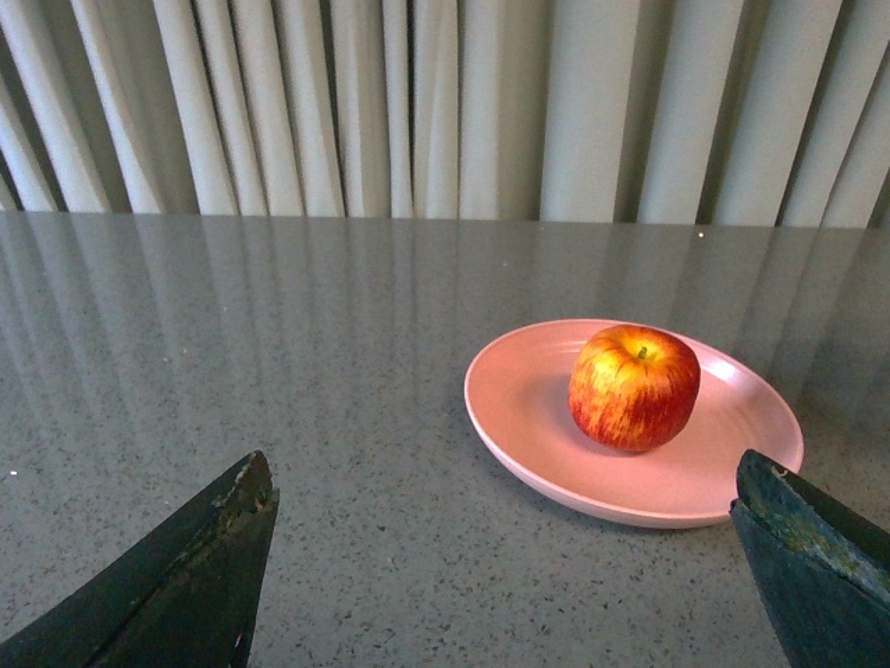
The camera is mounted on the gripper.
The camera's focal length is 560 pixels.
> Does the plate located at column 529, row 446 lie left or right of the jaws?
Right
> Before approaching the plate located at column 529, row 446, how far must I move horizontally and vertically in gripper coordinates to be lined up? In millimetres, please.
Right: 42mm / down: 150mm
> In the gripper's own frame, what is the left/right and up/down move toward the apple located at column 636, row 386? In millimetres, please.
Right: 92mm / down: 96mm
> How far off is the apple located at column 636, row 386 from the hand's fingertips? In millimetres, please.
Approx. 211mm
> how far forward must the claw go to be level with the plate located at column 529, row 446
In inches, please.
Approx. 7.0in
